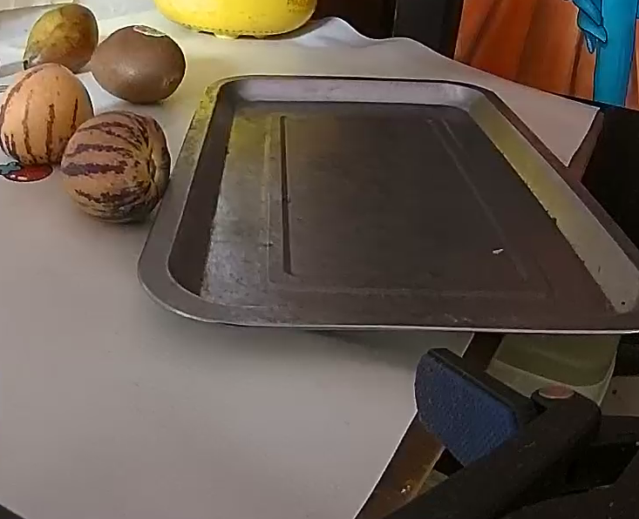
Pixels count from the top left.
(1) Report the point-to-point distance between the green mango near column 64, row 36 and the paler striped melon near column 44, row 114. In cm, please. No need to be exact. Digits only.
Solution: 17
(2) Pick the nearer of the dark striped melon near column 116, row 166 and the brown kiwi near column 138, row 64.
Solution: dark striped melon
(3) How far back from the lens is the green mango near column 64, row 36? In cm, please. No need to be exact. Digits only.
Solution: 43
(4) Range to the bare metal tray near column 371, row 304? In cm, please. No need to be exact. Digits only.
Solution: 23
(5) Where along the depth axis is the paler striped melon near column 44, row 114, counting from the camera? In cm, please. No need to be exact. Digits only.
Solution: 29
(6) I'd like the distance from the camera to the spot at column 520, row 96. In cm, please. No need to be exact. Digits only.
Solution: 57
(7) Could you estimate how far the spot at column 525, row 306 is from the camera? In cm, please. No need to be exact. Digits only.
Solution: 24
